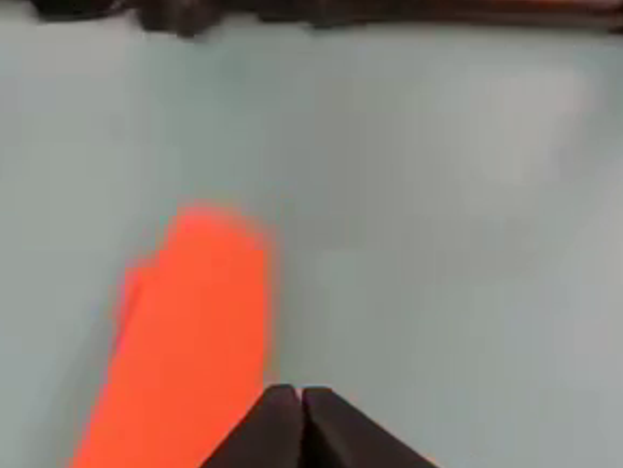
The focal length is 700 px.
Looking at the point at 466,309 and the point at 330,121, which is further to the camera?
the point at 330,121

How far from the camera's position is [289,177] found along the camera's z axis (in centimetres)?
42.6

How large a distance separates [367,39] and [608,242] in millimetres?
274

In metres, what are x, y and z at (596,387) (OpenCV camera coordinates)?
(0.126, 0.069, 0.322)

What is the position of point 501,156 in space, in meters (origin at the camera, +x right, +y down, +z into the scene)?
(0.121, -0.049, 0.476)

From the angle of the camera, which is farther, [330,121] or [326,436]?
[330,121]

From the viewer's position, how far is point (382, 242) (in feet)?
1.27

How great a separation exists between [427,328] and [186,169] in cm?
17.6

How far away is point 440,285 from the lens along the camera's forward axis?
36.5cm

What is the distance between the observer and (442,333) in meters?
0.34

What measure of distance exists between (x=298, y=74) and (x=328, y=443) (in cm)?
47.4

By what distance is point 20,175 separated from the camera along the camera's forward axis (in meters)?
0.40

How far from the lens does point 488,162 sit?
46.7 centimetres

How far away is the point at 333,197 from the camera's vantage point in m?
0.41

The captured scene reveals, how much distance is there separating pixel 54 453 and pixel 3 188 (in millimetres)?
187

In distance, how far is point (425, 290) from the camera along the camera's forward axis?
360 millimetres

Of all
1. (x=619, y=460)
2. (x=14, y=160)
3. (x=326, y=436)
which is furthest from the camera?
(x=14, y=160)
